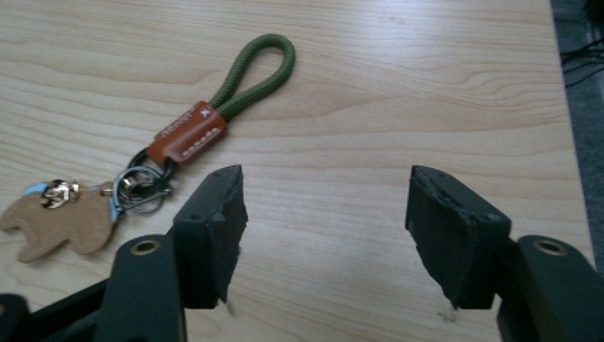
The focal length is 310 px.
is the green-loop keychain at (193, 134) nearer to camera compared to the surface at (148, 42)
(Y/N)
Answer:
Y
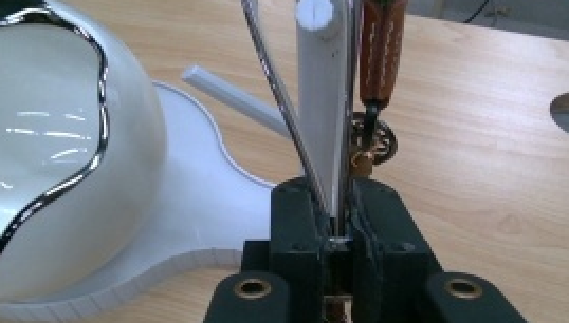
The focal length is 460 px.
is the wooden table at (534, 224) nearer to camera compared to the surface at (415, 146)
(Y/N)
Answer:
Y
